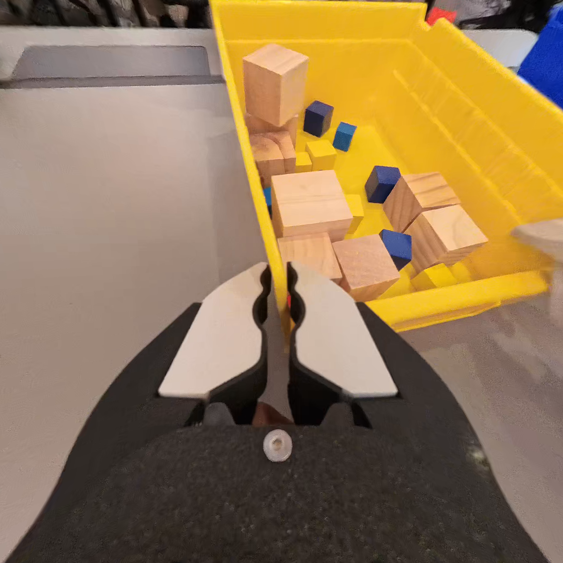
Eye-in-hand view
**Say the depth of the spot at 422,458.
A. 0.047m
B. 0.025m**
A.

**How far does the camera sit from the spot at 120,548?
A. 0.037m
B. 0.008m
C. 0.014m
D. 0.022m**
A.

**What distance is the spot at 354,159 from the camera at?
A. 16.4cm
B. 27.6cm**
B.

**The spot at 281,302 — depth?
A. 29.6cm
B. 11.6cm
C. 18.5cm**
B.

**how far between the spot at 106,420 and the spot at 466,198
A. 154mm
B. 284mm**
B.

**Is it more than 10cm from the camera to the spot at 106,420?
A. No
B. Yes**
A.

